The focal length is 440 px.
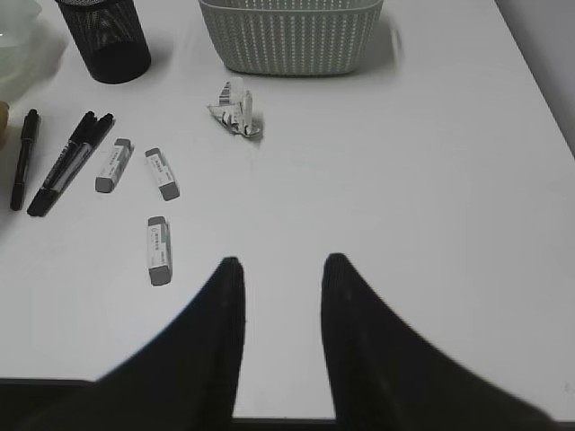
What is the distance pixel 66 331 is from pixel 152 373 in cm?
31.5

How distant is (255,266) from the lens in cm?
36.3

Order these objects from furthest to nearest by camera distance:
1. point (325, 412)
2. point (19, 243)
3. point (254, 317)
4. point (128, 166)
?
point (128, 166)
point (19, 243)
point (254, 317)
point (325, 412)

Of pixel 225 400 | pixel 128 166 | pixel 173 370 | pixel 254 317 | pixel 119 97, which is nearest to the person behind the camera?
pixel 173 370

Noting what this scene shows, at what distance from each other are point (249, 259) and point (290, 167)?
0.107 meters

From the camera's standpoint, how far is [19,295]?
0.355 meters

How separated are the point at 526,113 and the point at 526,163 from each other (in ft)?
0.234

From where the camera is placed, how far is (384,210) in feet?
1.283

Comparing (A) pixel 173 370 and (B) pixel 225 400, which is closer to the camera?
(A) pixel 173 370

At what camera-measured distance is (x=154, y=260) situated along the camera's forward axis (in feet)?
1.176

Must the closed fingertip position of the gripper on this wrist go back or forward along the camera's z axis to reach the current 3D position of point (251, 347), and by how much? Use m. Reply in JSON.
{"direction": "forward", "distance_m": 0.203}

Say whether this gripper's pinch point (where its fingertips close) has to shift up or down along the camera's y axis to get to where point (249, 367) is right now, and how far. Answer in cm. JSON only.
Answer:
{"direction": "down", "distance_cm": 9.5}

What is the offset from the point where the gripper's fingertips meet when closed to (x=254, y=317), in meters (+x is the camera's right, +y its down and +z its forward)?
(-0.025, 0.065, 0.216)

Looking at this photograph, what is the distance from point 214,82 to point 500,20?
36.6 centimetres

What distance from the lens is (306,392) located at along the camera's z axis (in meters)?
0.304

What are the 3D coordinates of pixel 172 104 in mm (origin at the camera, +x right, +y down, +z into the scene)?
(-128, -104, 487)

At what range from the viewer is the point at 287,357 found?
0.319 metres

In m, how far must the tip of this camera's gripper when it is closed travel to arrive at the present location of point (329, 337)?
0.019

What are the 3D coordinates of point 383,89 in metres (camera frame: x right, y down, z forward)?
(0.104, -0.122, 0.490)

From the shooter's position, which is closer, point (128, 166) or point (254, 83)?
point (128, 166)

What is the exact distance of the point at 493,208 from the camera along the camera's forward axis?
1.274 ft

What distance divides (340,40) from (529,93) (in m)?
0.211

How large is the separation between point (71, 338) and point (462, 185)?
0.350 metres

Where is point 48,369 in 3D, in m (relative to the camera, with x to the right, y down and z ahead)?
(-0.173, 0.123, 0.320)

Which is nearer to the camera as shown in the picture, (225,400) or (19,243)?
(225,400)

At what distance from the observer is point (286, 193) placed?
0.407m

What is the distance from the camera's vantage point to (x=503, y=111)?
1.508ft
